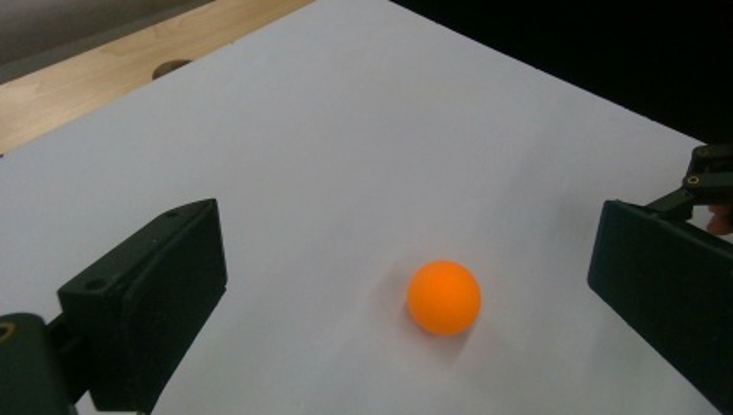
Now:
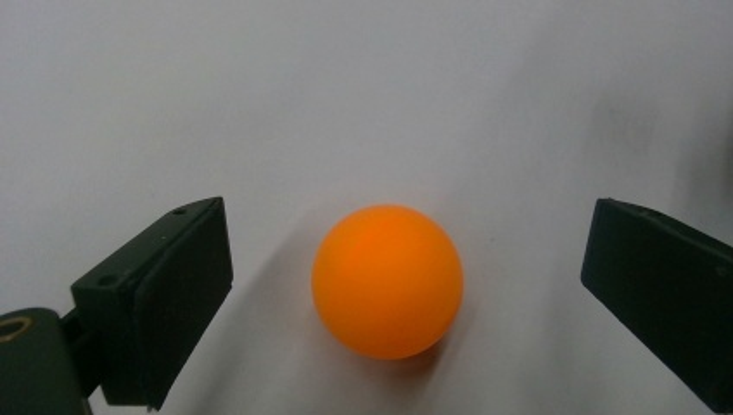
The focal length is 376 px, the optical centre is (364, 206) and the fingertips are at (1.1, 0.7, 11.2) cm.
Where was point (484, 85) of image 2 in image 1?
[494, 189]
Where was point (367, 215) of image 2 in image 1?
[436, 264]
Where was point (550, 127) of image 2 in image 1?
[534, 219]
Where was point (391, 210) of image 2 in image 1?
[447, 263]
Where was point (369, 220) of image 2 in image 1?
[437, 267]
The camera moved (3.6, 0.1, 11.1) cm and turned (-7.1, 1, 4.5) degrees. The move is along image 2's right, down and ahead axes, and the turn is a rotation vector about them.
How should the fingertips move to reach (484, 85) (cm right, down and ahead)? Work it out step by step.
In image 1: (494, 189)
Lens distortion: small
Corrected for the turn = (494, 189) rotated by (7.1, -1, -4.5) degrees = (485, 132)
Shift in y = 132 - 85 = 47 px
Pixels from centre = 132 - 206 = -74 px
Depth = (focal length * move down - pixels from centre * move ahead) / shift = (376 * 0.1 - (-74) * 11.1) / 47 = (37.6 - (-821.4)) / 47 = 859 / 47 = 18.3 cm
Right of the camera = (x - centre x) * depth / focal length = (484 - 364) * 18.3 / 376 = 5.8 cm
Down from the camera = (y - centre y) * depth / focal length = (85 - 206) * 18.3 / 376 = -5.9 cm
From the fingertips = (right, down, depth) - fingertips = (5.8, -5.9, 18.3) - (1.1, 0.7, 11.2) = (4.7, -6.6, 7.1) cm
Between the fingers? no
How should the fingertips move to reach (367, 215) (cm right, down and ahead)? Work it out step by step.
In image 1: (436, 264)
Lens distortion: small
Corrected for the turn = (436, 264) rotated by (7.1, -1, -4.5) degrees = (431, 211)
Shift in x = 431 - 367 = 64 px
Pixels from centre = 431 - 364 = 67 px
Depth = (focal length * move right - pixels from centre * move ahead) / shift = (376 * 3.6 - 67 * 11.1) / 64 = (1353.6 - 743.7) / 64 = 609.9 / 64 = 9.5 cm
Right of the camera = (x - centre x) * depth / focal length = (367 - 364) * 9.5 / 376 = 0.1 cm
Down from the camera = (y - centre y) * depth / focal length = (215 - 206) * 9.5 / 376 = 0.2 cm
From the fingertips = (right, down, depth) - fingertips = (0.1, 0.2, 9.5) - (1.1, 0.7, 11.2) = (-1.0, -0.5, -1.7) cm
Between the fingers? yes
